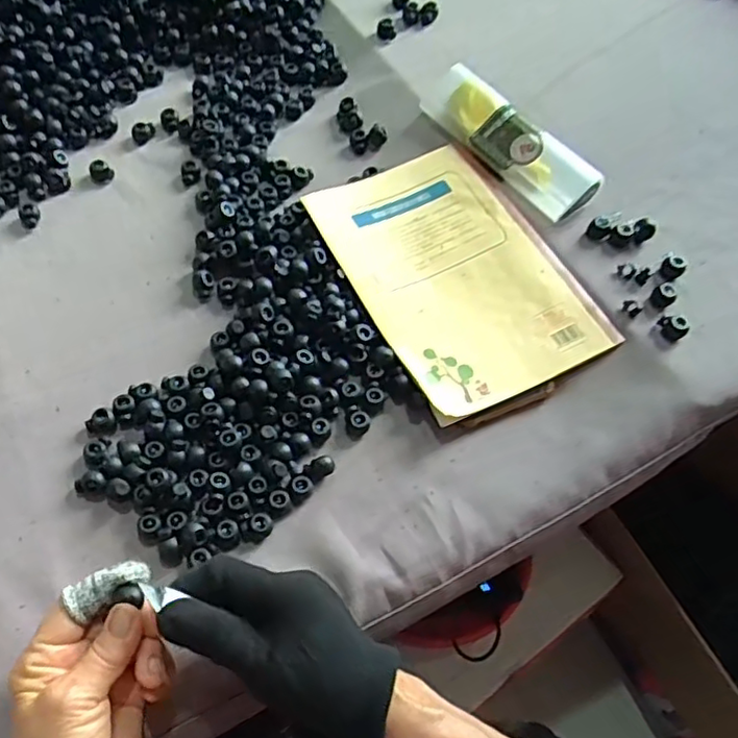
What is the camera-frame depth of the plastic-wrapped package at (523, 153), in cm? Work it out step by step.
Edge pixels: (439, 81), (585, 205)
Real size across the view ≈ 14.6 cm
Size in pixels = √((585 - 439)² + (205 - 81)²) = 192 px
Focal length ≈ 650 px
Depth = focal length · real size / size in pixels = 650 · 14.6 / 192 = 49.4 cm
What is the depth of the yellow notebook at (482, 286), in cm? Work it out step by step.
Edge pixels: (394, 166), (536, 389)
Real size across the view ≈ 18.9 cm
Size in pixels = √((536 - 394)² + (389 - 166)²) = 264 px
Depth = focal length · real size / size in pixels = 650 · 18.9 / 264 = 46.5 cm
